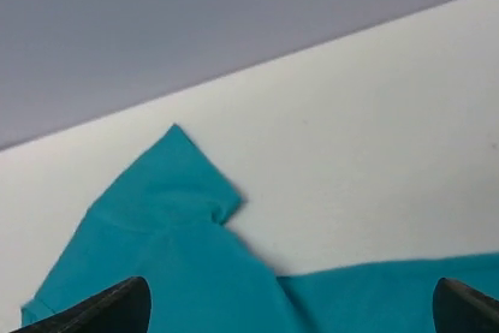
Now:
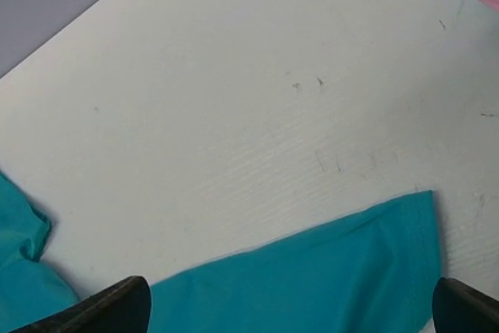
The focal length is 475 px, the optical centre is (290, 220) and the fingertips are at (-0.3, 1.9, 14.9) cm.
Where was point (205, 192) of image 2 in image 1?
[396, 206]
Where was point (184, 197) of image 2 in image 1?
[376, 206]
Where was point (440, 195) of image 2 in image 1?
out of view
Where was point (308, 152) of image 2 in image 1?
[495, 196]
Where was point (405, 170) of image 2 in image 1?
out of view
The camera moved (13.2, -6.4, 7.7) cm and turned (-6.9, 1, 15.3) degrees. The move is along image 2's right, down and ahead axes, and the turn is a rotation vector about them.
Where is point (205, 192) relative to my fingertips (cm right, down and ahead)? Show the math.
In image 1: (396, 206)
Lens distortion: small
Without the rotation = (396, 206) rotated by (6.9, -1, -15.3) degrees = (374, 122)
Parallax in x = 374 − 205 = 169 px
Pixels from centre = 374 − 290 = 84 px
Depth = (focal length × move right − pixels from centre × move ahead) / parallax = (475 × 13.2 − 84 × 7.7) / 169 = (6270 − 646.8) / 169 = 5623.2 / 169 = 33.3 cm
Right of the camera = (x − centre x) × depth / focal length = (205 − 290) × 33.3 / 475 = -6.0 cm
Down from the camera = (y − centre y) × depth / focal length = (192 − 220) × 33.3 / 475 = -2.0 cm
Offset = (right, down, depth) − fingertips = (-6.0, -2.0, 33.3) − (-0.3, 1.9, 14.9) = (-5.7, -3.9, 18.4) cm
Would the fingertips close on that exact spot? no
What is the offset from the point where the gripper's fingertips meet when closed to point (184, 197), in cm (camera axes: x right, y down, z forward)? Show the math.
In image 1: (376, 206)
Lens distortion: small
Without the rotation = (376, 206) rotated by (6.9, -1, -15.3) degrees = (354, 128)
Parallax in x = 354 − 184 = 170 px
Pixels from centre = 354 − 290 = 64 px
Depth = (focal length × move right − pixels from centre × move ahead) / parallax = (475 × 13.2 − 64 × 7.7) / 170 = (6270 − 492.8) / 170 = 5777.2 / 170 = 34.0 cm
Right of the camera = (x − centre x) × depth / focal length = (184 − 290) × 34.0 / 475 = -7.6 cm
Down from the camera = (y − centre y) × depth / focal length = (197 − 220) × 34.0 / 475 = -1.6 cm
Offset = (right, down, depth) − fingertips = (-7.6, -1.6, 34.0) − (-0.3, 1.9, 14.9) = (-7.3, -3.5, 19.1) cm
Would the fingertips close on that exact spot? no
